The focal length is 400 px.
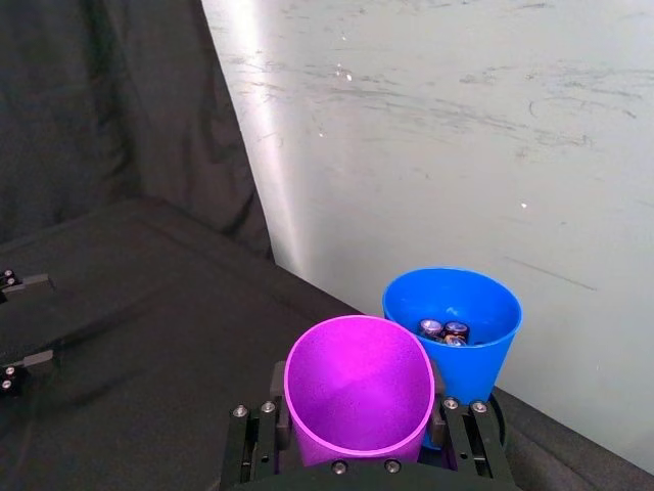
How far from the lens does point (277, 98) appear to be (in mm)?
843

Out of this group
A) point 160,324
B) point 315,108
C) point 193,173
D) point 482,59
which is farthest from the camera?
point 193,173

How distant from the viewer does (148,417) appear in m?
0.36

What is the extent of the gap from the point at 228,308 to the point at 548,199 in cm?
42.6

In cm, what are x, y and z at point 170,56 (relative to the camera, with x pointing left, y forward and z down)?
(28.2, 72.3, -34.3)

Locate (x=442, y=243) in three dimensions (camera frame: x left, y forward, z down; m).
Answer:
(-0.197, 0.679, -0.004)

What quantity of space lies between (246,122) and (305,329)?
67.8cm

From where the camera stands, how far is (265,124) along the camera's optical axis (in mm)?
911

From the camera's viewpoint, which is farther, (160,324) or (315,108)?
(315,108)

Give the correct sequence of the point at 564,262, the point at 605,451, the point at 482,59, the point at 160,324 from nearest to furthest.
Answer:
the point at 605,451, the point at 160,324, the point at 482,59, the point at 564,262

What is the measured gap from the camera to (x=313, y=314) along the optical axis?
45.7cm

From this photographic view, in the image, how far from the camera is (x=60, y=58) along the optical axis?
636 mm

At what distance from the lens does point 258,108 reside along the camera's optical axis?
2.964 feet

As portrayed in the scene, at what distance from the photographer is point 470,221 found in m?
0.62

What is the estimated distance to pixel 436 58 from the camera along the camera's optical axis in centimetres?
54.6

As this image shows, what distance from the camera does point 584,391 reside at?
59.9cm

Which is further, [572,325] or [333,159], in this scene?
[333,159]

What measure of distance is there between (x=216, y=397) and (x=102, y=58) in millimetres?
616

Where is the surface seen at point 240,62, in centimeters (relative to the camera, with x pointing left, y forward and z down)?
(18.8, 87.9, -40.2)

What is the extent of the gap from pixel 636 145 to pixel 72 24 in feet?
2.61

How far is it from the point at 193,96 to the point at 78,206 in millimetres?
295

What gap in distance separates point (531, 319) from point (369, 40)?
0.49 meters

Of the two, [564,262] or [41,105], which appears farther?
[41,105]
